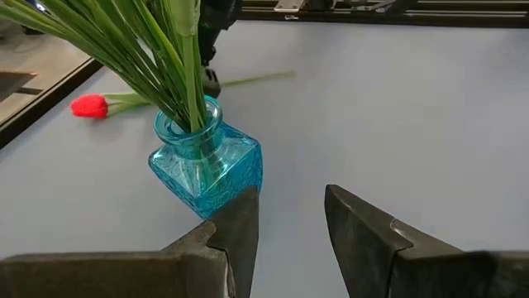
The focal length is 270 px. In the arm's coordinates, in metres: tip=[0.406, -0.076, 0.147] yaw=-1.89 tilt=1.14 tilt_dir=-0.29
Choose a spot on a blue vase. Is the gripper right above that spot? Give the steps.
Blue vase: pixel (207, 164)
Going straight down, the gripper lands: below the image
Offset right in the image ~ -0.054 m
Offset up in the image ~ 0.062 m
Image right, in the arm's axes = (cos(yaw), sin(yaw)) = (cos(-1.89), sin(-1.89)) = (-0.314, -0.949)
Image up, in the arm's axes = (-sin(yaw), cos(yaw)) = (0.949, -0.314)
Move = offset right * image right + offset up * image up = -0.054 * (-0.314, -0.949) + 0.062 * (0.949, -0.314) = (0.076, 0.032) m
Target = tip + move = (0.406, -0.076) + (0.076, 0.032) = (0.482, -0.044) m
Distance to move = sqrt(0.076**2 + 0.032**2) = 0.082 m
Lined up (within 0.02 m)? 0.082 >= 0.02, so no
